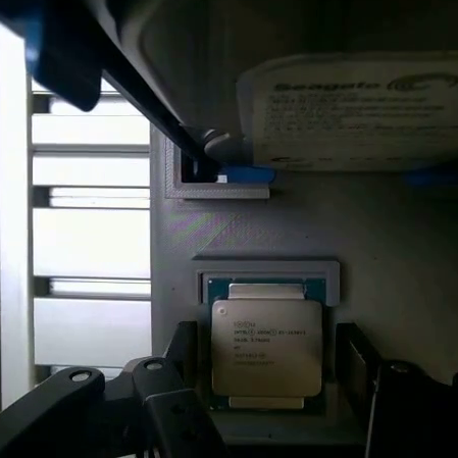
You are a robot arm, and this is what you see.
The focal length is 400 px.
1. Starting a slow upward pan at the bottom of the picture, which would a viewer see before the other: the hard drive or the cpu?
the cpu
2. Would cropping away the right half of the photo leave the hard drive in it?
no
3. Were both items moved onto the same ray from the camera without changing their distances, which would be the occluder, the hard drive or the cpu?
the hard drive
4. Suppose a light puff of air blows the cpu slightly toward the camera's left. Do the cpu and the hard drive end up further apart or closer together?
further apart
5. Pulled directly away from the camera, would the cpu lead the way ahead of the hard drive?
yes
